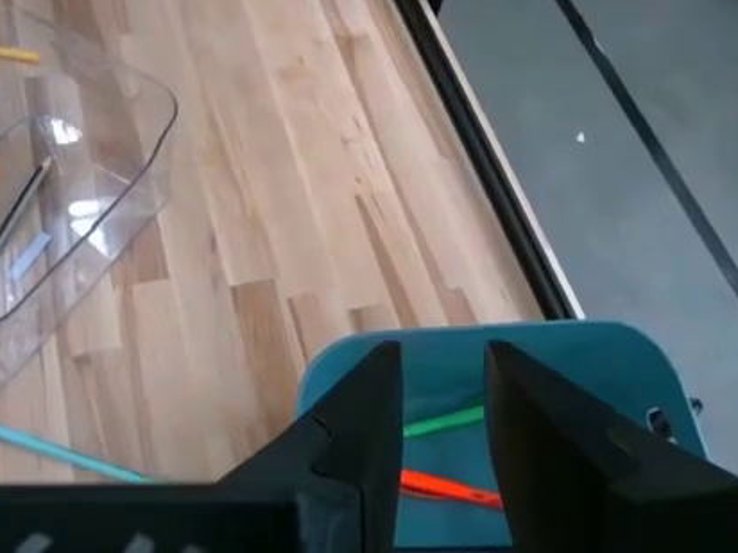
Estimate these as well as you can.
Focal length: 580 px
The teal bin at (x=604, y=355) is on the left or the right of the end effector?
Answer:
That's right.
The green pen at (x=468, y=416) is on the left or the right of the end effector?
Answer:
That's right.
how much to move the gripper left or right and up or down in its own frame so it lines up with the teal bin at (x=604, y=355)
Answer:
It's 15.2 centimetres right and 16.9 centimetres down in the gripper's frame.
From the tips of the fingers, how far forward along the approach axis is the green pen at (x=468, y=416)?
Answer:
31.5 centimetres along the approach axis.
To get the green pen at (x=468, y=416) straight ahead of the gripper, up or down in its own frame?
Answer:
It's down.
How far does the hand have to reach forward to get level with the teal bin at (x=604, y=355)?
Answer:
The teal bin at (x=604, y=355): 30.3 centimetres.
